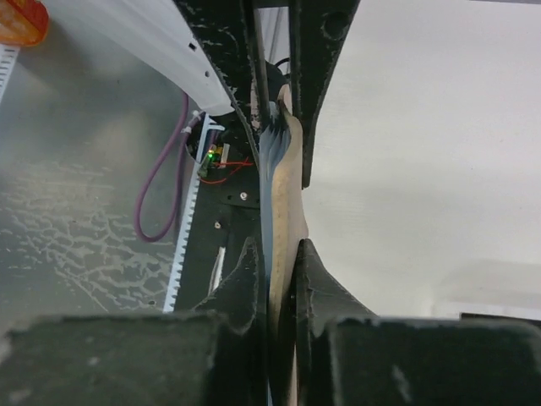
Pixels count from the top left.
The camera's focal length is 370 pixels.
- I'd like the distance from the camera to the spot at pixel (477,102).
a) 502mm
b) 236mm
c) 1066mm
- a
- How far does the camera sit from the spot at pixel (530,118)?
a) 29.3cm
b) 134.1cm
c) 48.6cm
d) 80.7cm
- c
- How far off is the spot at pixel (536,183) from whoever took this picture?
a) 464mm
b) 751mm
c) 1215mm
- a
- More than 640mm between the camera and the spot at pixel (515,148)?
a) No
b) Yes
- a
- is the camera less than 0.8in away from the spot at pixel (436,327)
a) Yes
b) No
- b
